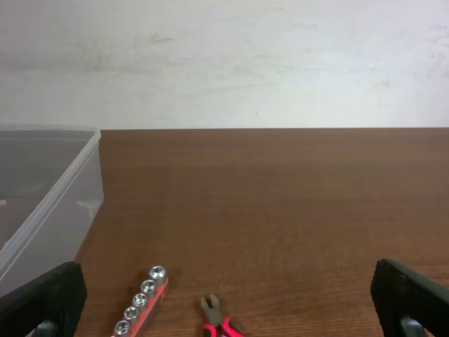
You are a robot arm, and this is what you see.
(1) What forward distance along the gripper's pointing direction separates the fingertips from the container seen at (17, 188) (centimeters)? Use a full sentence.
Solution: Along the gripper's pointing direction, the container seen at (17, 188) lies ahead of the fingertips by 28.0 centimeters.
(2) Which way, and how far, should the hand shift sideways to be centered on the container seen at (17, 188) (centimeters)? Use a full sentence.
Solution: The TCP must translate sideways to align with the container seen at (17, 188), by 28.7 centimeters to the left.
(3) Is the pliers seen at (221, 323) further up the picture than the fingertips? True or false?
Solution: False.
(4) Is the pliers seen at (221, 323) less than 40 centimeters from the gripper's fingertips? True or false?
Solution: true
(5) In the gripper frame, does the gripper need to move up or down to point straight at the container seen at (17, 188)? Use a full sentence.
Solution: To aim directly at the container seen at (17, 188), the end effector must shift, in its own frame, down.
